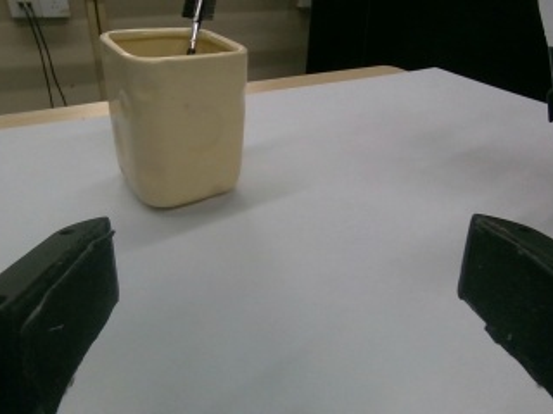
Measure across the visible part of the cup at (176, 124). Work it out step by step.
Real span ≈ 13.4 cm
Edge pixels: (173, 28), (179, 205)
Apparent span = √((179 − 173)² + (205 − 28)²) = 177 px
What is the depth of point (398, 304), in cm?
21.7
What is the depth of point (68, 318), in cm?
7.1
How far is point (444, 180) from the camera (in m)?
0.341
